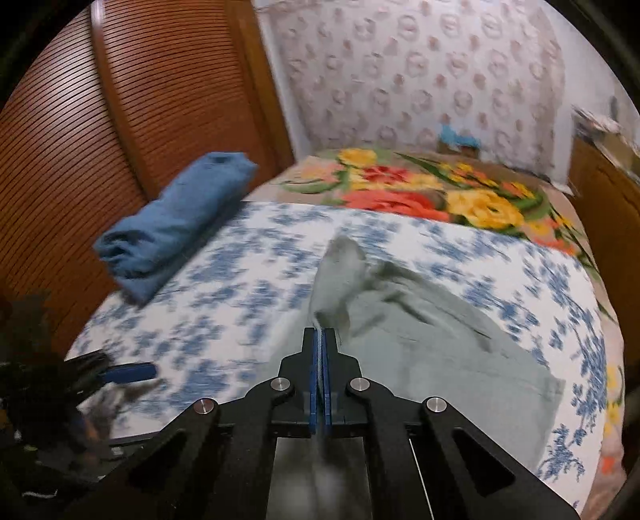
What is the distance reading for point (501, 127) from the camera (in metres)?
1.195

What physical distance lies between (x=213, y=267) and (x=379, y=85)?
189.3 centimetres

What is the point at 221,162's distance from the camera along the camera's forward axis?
1.286ft

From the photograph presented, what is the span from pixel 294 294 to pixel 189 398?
15.5 cm

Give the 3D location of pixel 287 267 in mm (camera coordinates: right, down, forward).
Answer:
(-38, -7, 295)

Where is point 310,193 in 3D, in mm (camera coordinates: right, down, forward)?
(-37, -326, 984)

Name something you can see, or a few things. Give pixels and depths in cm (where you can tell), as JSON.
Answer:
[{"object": "bed", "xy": [260, 257], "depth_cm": 32.1}, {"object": "slatted wooden panel", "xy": [80, 132]}, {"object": "pants", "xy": [424, 340], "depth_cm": 18.0}, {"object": "bright flowered blanket", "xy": [420, 192], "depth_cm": 88.4}]

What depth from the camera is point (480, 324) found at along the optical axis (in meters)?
0.176

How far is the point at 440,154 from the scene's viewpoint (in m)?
1.123

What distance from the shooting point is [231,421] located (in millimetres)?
61

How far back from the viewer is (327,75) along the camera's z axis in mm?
1529

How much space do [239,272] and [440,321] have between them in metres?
0.239

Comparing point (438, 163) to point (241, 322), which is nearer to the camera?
point (241, 322)

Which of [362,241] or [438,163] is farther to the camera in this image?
[438,163]

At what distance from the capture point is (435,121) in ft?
4.777

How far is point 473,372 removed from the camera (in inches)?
5.92

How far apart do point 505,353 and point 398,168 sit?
42.91 inches

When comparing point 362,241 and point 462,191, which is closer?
point 362,241
